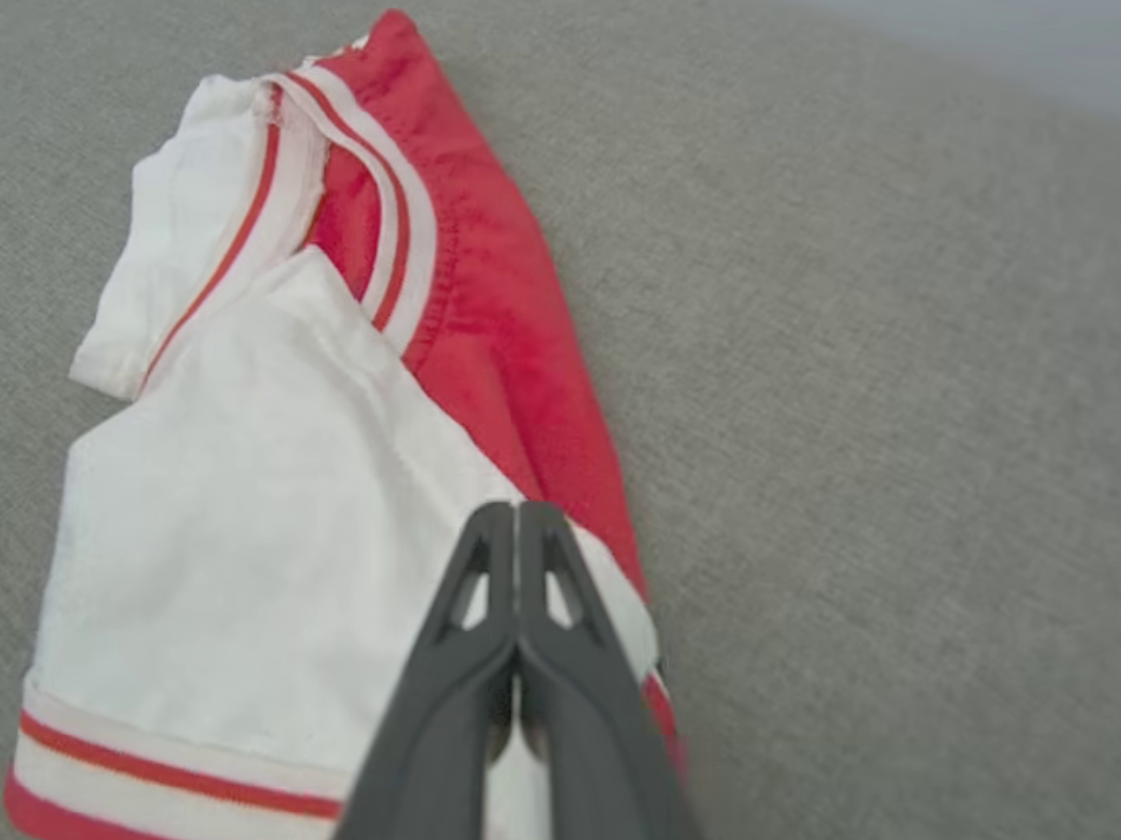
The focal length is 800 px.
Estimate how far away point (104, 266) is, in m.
0.249
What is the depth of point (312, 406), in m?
0.165
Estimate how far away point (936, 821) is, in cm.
15.4
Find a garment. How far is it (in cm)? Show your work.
Pixel: (326, 344)
Edges: (45, 597), (616, 470)
Size in pixels = √((616 − 45)² + (597 − 470)²) = 585 px
Real size ≈ 12.4 cm
Distance = focal length × real size ÷ size in pixels = 800 × 12.4 ÷ 585 = 17.0 cm
